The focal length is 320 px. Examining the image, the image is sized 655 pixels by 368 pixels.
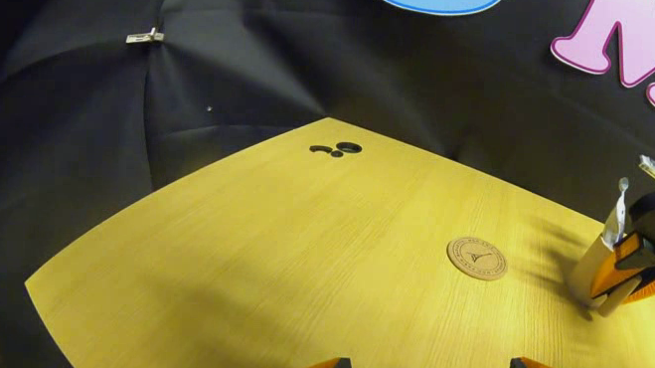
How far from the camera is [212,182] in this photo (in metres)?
0.46

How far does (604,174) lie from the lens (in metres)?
0.47

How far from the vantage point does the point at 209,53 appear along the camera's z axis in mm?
652

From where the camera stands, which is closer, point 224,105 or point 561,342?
point 561,342

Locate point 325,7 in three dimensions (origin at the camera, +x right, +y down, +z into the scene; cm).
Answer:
(-4.3, -43.7, 60.9)

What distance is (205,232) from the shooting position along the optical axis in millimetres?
362

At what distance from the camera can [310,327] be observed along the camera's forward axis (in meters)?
0.26

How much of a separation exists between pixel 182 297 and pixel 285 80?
60.0cm

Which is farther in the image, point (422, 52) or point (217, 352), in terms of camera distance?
point (422, 52)

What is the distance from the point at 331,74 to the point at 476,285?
58.9cm

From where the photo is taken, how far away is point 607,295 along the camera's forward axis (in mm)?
260

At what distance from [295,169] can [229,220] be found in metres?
0.17

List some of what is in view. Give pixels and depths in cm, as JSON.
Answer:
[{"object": "coaster", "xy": [477, 258], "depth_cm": 37.0}, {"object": "cup", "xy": [583, 272], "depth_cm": 30.5}]

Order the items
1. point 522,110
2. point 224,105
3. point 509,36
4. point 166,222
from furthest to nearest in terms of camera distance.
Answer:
point 224,105 → point 522,110 → point 509,36 → point 166,222

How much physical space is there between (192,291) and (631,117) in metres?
0.76

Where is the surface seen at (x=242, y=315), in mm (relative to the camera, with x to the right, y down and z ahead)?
(-87, 128, 264)

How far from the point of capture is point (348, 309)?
283 mm

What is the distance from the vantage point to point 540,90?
0.48 m
